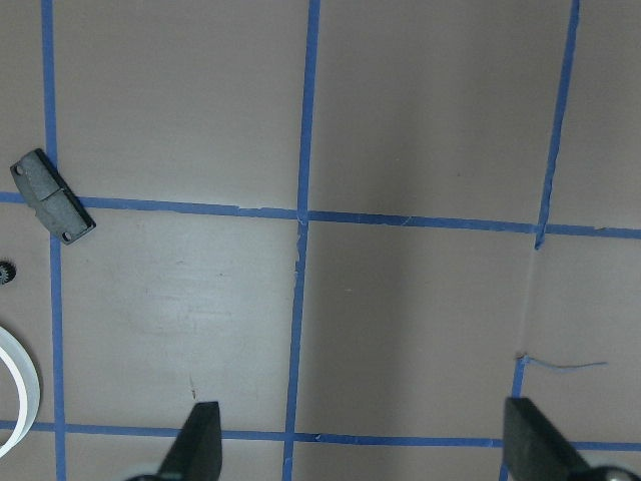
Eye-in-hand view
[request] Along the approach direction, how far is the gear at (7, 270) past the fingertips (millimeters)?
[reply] About 290 millimeters.
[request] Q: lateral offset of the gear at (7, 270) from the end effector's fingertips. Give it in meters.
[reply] Left by 0.322 meters.
